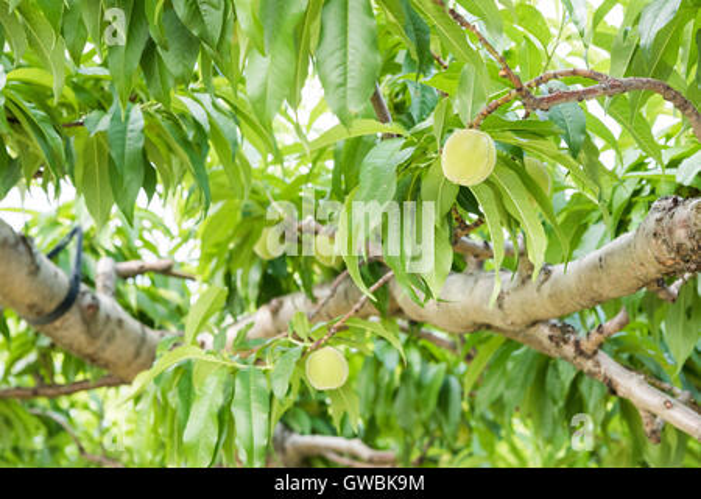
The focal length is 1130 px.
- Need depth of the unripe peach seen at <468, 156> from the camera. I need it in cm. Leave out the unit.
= 84.7
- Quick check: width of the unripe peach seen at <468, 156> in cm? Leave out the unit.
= 4.4
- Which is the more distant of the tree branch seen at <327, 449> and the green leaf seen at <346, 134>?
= tree branch
